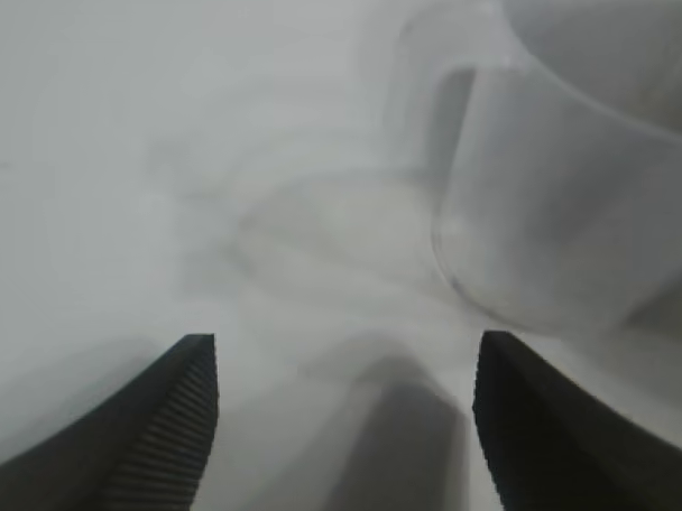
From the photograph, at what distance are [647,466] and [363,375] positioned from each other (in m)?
0.092

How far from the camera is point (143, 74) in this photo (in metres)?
0.217

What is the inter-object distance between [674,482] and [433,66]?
182mm

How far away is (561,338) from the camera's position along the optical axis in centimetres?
16.3

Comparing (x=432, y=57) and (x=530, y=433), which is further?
(x=432, y=57)

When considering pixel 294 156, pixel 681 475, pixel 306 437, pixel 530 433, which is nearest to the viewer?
pixel 681 475

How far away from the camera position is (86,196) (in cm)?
18.7

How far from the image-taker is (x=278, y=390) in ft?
0.508

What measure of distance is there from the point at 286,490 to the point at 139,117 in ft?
0.448

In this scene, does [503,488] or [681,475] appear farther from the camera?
[503,488]

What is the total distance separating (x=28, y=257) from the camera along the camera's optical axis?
0.573ft

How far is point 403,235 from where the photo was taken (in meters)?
0.180

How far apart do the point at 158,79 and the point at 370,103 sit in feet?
0.261

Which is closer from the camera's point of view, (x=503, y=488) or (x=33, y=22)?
(x=503, y=488)

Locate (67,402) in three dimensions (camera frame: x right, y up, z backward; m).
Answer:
(-0.070, -0.038, -0.152)

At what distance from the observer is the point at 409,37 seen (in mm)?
231

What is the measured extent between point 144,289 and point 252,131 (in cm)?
7.0

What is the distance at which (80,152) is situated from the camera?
197 mm

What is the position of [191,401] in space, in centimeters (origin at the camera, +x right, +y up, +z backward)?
(-2.7, -2.6, -10.5)

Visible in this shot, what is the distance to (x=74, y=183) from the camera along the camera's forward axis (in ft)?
0.623

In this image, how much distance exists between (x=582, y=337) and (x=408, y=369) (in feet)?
0.166

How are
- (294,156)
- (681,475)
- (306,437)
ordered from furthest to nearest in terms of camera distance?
(294,156) → (306,437) → (681,475)

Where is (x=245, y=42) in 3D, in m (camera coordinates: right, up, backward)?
(-0.038, 0.085, -0.230)
